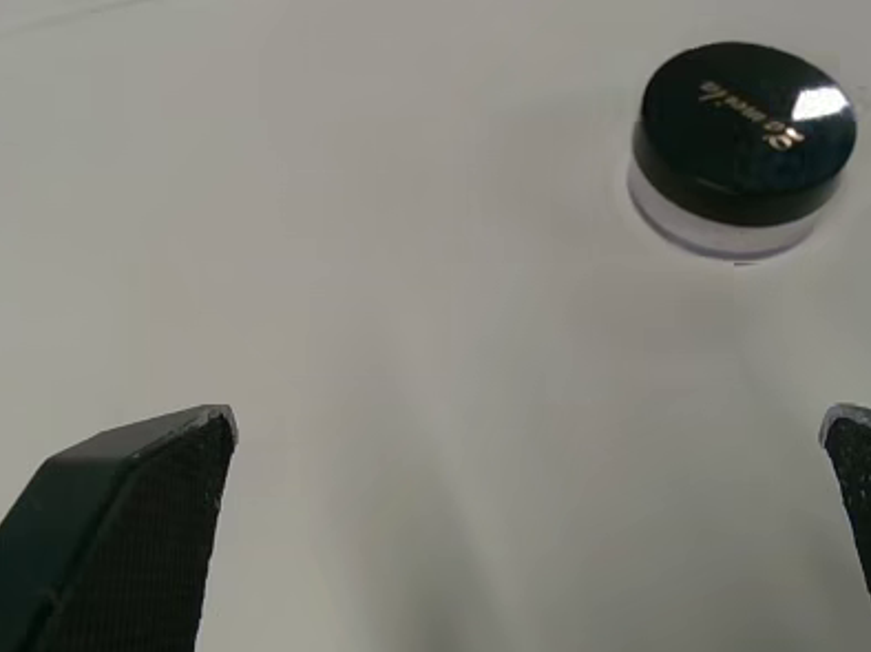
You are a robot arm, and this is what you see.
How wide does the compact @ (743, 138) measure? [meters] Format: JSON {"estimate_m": 0.05}
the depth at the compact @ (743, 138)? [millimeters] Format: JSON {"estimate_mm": 211}
